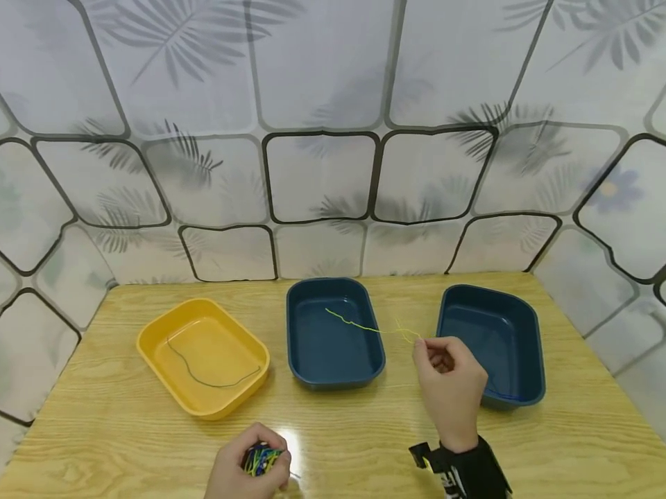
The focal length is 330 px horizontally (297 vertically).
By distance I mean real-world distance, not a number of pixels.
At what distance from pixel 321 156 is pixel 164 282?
49.4cm

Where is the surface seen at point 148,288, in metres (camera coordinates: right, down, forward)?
(-0.435, 0.103, 0.745)

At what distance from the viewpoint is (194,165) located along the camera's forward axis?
54.8cm

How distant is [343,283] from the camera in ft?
2.315

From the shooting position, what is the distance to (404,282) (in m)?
0.800

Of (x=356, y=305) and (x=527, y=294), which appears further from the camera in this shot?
(x=527, y=294)

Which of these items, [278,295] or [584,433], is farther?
[278,295]

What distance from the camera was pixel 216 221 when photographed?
0.633 meters

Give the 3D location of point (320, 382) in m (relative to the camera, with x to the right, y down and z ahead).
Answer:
(-0.023, 0.265, 0.598)

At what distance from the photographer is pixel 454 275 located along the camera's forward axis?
814mm

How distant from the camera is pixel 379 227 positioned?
682 millimetres

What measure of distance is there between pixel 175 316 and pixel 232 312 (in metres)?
0.116

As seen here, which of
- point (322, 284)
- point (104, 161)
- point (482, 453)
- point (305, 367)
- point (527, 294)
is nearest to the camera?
point (482, 453)

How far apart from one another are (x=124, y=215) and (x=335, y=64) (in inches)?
18.49

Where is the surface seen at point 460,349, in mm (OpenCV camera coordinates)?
(154, 136, 427)

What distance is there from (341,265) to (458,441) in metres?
0.439

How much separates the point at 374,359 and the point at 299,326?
160 millimetres

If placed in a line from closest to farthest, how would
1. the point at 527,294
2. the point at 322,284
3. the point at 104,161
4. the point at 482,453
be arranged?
1. the point at 482,453
2. the point at 104,161
3. the point at 322,284
4. the point at 527,294

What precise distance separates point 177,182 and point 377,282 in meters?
0.491

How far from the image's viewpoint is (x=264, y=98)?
48.6cm

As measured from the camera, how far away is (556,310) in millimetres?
750

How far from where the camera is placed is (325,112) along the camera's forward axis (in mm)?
511

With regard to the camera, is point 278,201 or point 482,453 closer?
point 482,453
